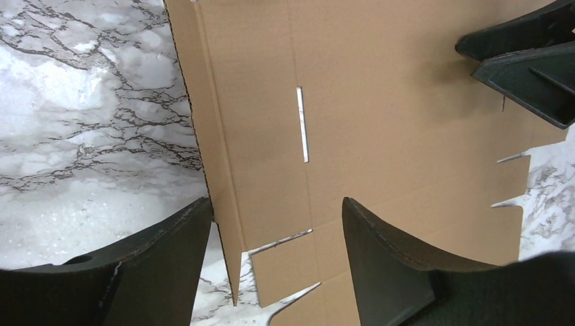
<question>depth of the surface at 286,87
Use millimeters. Use a full sentence.</question>
<answer>Looking through the camera, the surface at 286,87 is about 216 mm away.</answer>
<question>depth of the surface at 79,164
Use millimeters. Use a full sentence.</question>
<answer>Looking through the camera, the surface at 79,164 is about 173 mm away.</answer>
<question>depth of the surface at 120,195
Use millimeters. Use a full sentence.</question>
<answer>Looking through the camera, the surface at 120,195 is about 186 mm away.</answer>
<question>depth of the surface at 428,201
Use millimeters. Use a full sentence.</question>
<answer>Looking through the camera, the surface at 428,201 is about 313 mm away.</answer>
<question>depth of the surface at 232,174
Use millimeters. Use a full sentence.</question>
<answer>Looking through the camera, the surface at 232,174 is about 214 mm away.</answer>
<question>depth of the surface at 408,274
Use millimeters. Use a full sentence.</question>
<answer>Looking through the camera, the surface at 408,274 is about 67 mm away.</answer>
<question>What distance is the surface at 275,218 from the camera at? Use millimeters. Use a full sentence.</question>
<answer>The surface at 275,218 sits 238 mm from the camera.</answer>
<question>Roughly how far is the surface at 79,164 from the surface at 275,218 in the actual scene? Use millimeters. Use a full sentence.</question>
<answer>The distance separating the surface at 79,164 and the surface at 275,218 is roughly 138 mm.</answer>
